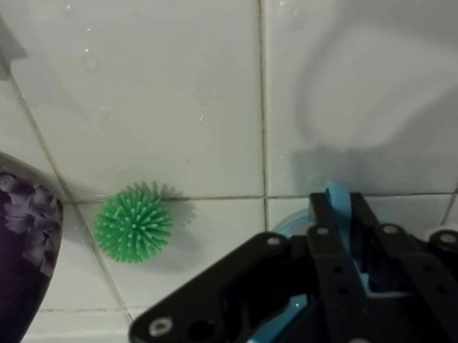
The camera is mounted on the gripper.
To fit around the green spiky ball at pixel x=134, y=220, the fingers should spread 0.037 metres.
